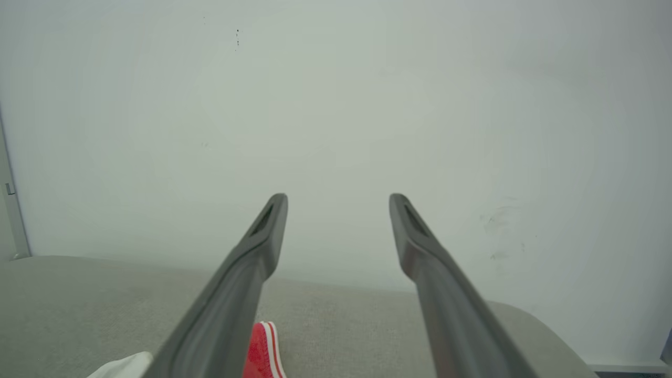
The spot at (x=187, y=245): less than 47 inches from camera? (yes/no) Yes
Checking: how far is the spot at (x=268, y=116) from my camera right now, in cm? The depth is 62.5 centimetres.
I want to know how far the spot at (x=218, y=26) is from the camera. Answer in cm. It's 59.9 centimetres away.
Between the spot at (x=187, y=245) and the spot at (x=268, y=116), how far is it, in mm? About 426 millimetres.
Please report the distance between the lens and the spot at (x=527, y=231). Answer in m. Somewhere near 0.613 metres.
